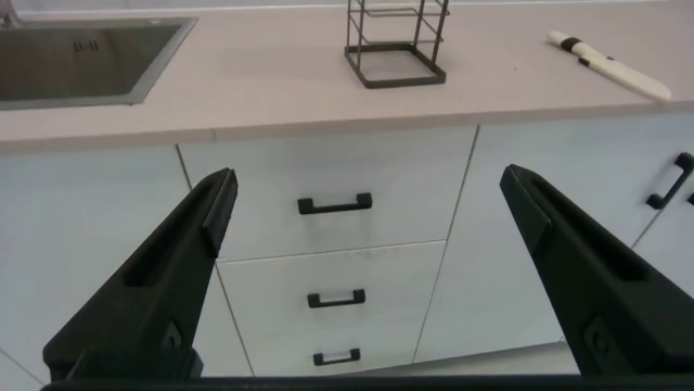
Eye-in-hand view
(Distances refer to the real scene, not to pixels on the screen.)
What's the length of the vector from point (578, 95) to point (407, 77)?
Roughly 22.7 cm in a straight line.
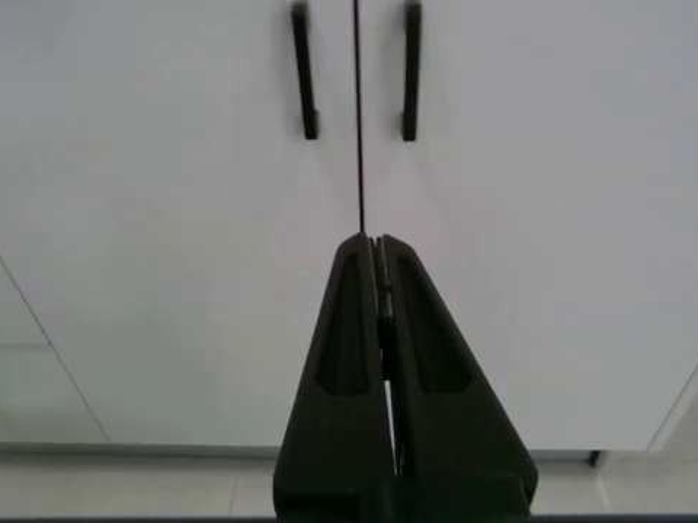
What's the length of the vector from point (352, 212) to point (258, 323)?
Roughly 19.9 cm in a straight line.
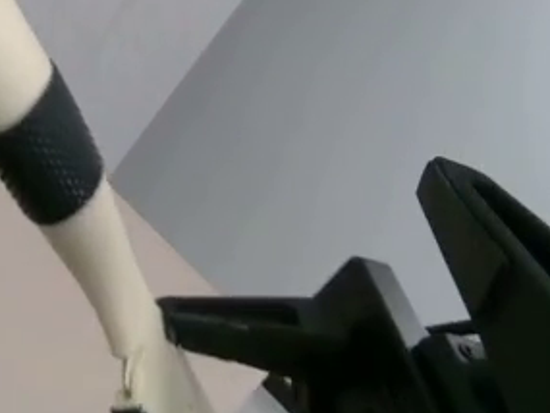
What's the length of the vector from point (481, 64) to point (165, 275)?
Roughly 59.7 cm in a straight line.
